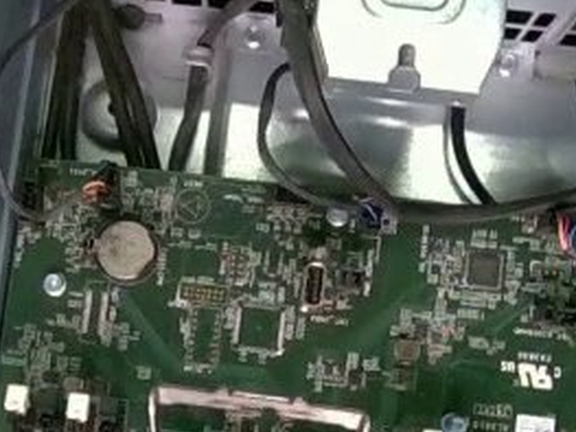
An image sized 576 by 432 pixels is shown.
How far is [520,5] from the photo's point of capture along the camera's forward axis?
0.979ft

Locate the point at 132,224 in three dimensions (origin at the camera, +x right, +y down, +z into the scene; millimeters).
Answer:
(-53, 3, 295)

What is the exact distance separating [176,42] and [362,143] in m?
0.08

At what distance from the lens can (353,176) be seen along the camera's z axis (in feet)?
0.87

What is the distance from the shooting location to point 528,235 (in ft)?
1.00

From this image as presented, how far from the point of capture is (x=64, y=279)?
0.972ft

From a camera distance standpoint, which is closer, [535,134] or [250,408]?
[250,408]

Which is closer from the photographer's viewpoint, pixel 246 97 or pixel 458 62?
pixel 458 62

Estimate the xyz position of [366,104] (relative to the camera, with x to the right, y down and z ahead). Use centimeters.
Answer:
(2.8, -4.0, 32.6)

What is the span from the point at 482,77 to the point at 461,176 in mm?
95

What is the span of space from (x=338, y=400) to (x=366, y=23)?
0.13 metres

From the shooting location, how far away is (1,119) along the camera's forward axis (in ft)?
0.91

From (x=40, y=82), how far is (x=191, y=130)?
0.191 ft

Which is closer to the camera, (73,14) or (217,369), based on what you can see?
(217,369)

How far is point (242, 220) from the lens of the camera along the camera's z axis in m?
0.30

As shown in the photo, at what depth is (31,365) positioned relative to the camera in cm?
29.0

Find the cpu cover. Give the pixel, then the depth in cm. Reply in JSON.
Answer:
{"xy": [255, 408], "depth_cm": 28.9}

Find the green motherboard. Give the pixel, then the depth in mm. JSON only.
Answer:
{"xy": [517, 288], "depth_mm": 301}

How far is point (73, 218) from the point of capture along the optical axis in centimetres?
30.1
